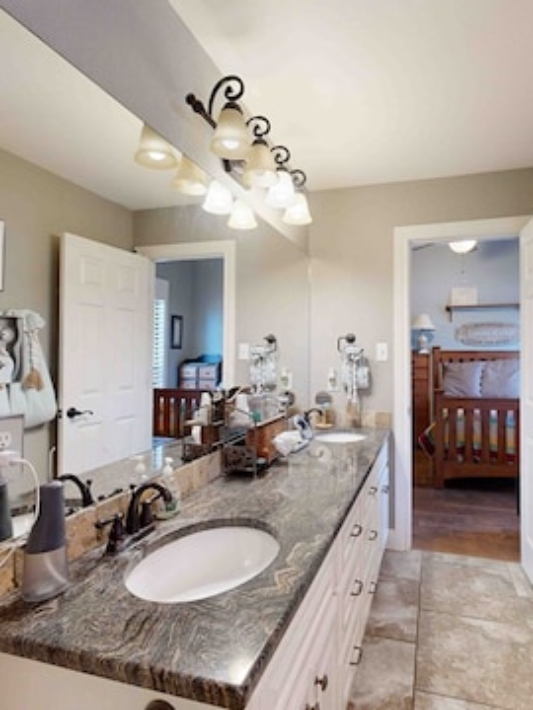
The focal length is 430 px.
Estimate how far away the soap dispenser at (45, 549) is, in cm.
85.7
